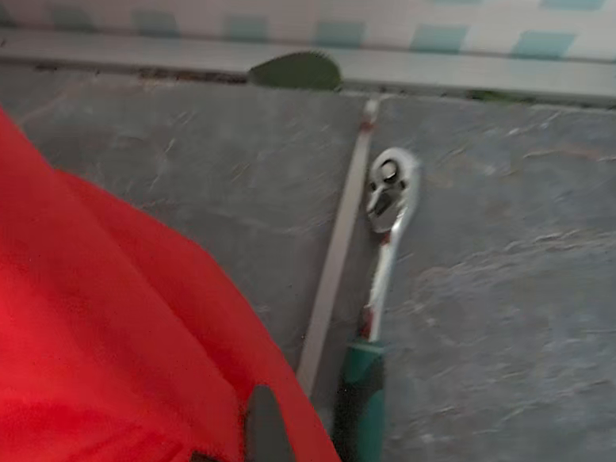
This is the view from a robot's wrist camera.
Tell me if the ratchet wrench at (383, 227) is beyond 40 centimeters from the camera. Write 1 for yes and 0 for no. 0
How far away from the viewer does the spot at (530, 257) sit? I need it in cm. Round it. Close to 29 centimeters.
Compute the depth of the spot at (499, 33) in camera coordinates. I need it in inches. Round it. It's roughly 12 inches from the lens.
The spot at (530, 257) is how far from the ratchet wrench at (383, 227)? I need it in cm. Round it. Approximately 8 centimeters.
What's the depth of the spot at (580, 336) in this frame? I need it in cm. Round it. Roughly 28 centimeters.
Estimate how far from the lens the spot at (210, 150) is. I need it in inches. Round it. About 12 inches from the camera.
